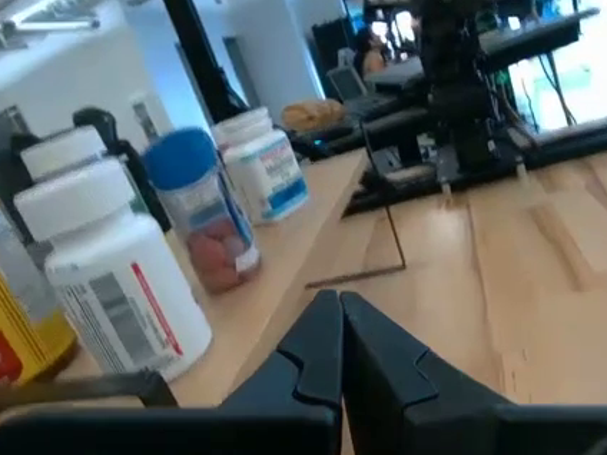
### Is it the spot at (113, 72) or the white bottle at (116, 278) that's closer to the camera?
white bottle at (116, 278)

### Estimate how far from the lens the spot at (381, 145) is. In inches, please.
43.5

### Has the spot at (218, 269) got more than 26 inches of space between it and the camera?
No.

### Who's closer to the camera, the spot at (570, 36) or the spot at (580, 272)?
spot at (580, 272)

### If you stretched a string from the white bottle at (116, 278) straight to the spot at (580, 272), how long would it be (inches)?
15.7

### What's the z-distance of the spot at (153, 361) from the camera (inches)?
7.7

